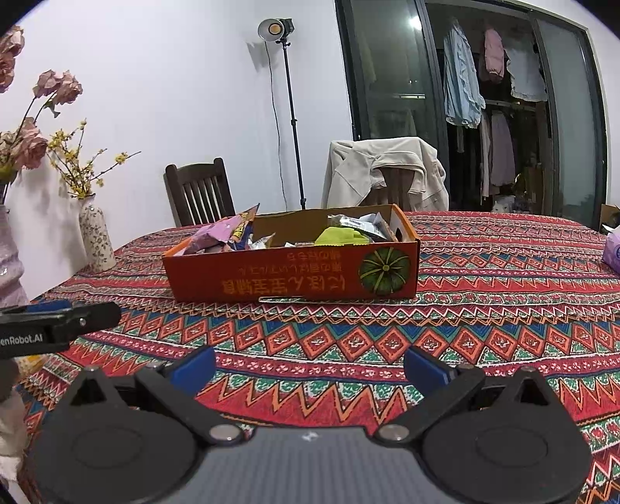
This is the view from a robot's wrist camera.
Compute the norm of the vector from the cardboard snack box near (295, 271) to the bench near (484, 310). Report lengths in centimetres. 22.2
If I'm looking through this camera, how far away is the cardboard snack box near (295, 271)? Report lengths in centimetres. 33.0
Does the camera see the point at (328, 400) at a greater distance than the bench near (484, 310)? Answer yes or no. No.
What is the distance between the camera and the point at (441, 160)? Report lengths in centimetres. 179.4
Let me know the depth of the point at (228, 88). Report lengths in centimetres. 128.1
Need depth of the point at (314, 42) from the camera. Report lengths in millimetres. 1519
